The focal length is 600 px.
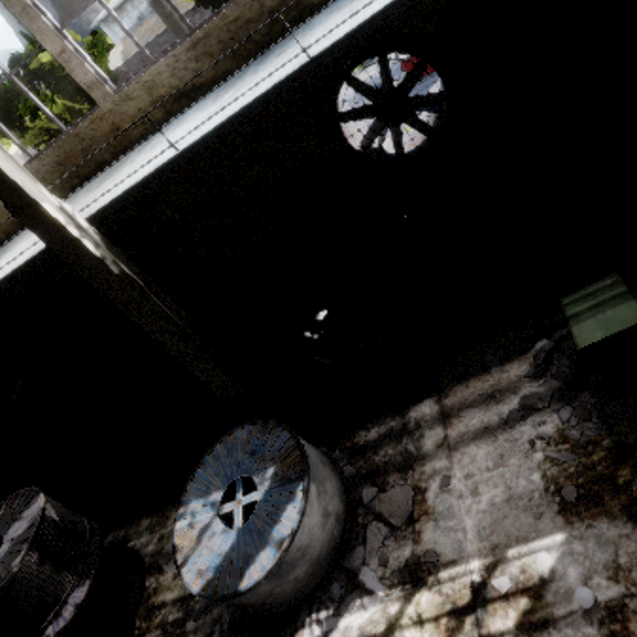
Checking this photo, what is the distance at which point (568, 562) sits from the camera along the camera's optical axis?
574 centimetres

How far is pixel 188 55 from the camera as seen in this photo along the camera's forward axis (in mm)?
9959

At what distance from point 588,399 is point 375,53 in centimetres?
645

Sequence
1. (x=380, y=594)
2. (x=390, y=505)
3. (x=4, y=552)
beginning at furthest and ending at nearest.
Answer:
1. (x=4, y=552)
2. (x=390, y=505)
3. (x=380, y=594)

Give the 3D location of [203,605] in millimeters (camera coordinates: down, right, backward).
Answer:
(3654, -1468, -8326)

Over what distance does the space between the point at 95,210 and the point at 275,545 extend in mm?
5525

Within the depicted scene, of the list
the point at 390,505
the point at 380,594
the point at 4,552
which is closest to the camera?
the point at 380,594

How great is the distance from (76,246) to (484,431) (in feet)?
20.4

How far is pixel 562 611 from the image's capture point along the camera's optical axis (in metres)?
5.52

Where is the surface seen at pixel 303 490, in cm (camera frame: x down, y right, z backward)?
(187, -15, -701)

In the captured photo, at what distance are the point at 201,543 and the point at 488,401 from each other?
3.85m

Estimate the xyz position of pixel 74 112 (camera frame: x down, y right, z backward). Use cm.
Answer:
(-930, -1081, -2657)

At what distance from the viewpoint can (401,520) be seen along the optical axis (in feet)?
23.6

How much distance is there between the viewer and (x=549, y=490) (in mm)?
6296

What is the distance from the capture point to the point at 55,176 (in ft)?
38.0

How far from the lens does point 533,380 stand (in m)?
7.28

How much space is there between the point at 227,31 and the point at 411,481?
752 cm

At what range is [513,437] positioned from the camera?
6963 mm

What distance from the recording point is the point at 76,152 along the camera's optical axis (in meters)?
11.2

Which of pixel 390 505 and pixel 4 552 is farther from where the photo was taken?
pixel 4 552

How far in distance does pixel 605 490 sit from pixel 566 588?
0.99m

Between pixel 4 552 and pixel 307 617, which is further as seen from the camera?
pixel 4 552
